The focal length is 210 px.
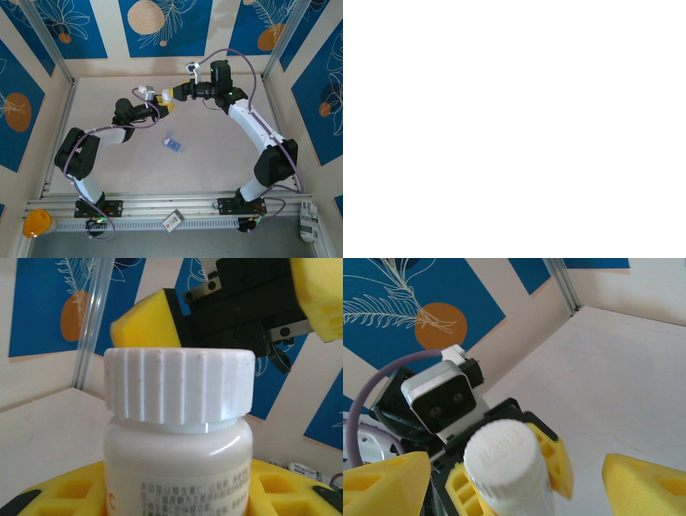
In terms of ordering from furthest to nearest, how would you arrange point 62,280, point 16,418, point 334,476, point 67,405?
point 334,476 > point 67,405 > point 62,280 > point 16,418

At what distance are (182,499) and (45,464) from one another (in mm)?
439

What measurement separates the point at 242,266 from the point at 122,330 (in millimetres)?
83

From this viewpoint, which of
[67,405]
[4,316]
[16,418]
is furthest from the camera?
[67,405]

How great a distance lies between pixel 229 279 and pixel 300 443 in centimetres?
69.4

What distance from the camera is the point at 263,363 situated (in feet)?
2.078

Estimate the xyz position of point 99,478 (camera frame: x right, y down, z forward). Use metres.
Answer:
(-0.024, 0.030, 0.069)

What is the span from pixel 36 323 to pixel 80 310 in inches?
6.76

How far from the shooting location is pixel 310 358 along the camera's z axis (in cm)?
60.4

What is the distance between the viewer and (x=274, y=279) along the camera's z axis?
0.122 metres

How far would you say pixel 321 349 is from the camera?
0.593m

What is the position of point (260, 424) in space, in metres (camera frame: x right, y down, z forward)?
(0.287, 0.121, 0.677)

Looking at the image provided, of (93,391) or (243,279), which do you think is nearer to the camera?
(243,279)

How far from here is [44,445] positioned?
1.440ft

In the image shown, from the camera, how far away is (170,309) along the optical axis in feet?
0.469

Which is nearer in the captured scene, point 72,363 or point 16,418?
point 16,418

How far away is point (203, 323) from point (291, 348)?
559 mm

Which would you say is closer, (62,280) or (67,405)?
(62,280)

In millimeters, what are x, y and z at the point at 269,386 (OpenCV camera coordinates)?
(302, 0, 647)

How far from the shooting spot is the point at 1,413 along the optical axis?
0.483 meters

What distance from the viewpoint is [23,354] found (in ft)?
1.689

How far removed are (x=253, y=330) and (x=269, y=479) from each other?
0.097 meters

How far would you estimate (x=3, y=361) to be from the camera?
0.470 m
